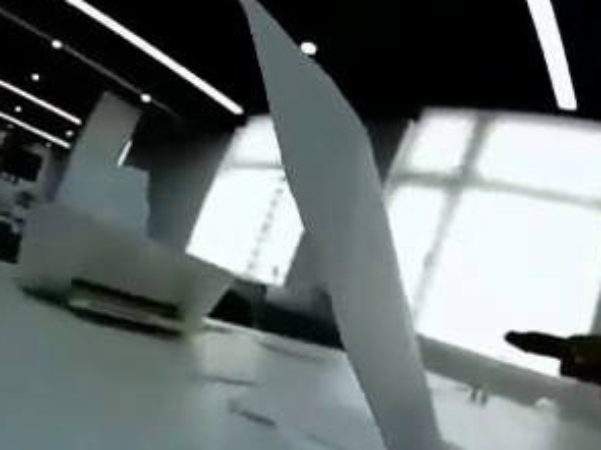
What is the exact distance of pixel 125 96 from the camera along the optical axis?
555.2 cm

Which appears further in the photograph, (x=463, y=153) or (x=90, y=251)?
(x=463, y=153)

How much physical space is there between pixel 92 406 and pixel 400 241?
2.90m

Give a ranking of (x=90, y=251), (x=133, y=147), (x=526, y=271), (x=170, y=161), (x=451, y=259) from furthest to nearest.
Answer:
(x=133, y=147), (x=170, y=161), (x=451, y=259), (x=526, y=271), (x=90, y=251)

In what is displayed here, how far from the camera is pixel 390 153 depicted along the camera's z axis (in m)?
3.45

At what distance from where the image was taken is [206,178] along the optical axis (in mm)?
5174

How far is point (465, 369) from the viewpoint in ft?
7.75

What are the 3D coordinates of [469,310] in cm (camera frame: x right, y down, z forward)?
(105.4, 52.5, 250.0)

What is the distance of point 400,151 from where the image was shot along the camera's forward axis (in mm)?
3417

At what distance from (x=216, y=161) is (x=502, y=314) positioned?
3851 mm

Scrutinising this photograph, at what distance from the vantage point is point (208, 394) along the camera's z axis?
1.489 feet

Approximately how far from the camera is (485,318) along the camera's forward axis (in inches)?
94.90

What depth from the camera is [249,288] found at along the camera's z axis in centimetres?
295.5

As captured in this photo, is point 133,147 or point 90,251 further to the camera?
point 133,147

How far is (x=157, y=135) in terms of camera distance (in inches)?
259.81

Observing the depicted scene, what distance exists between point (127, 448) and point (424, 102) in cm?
365.7

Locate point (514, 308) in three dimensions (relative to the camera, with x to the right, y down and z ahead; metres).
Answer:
(1.282, 0.481, 2.323)

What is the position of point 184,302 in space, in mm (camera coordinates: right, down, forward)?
(-242, 143, 853)

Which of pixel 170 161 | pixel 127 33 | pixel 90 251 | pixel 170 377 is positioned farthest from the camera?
pixel 170 161

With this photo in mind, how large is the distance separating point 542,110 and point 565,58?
3.230 ft

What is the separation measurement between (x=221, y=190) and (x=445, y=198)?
8.921ft

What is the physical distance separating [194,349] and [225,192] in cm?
419.6

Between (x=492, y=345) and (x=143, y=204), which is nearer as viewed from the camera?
(x=143, y=204)
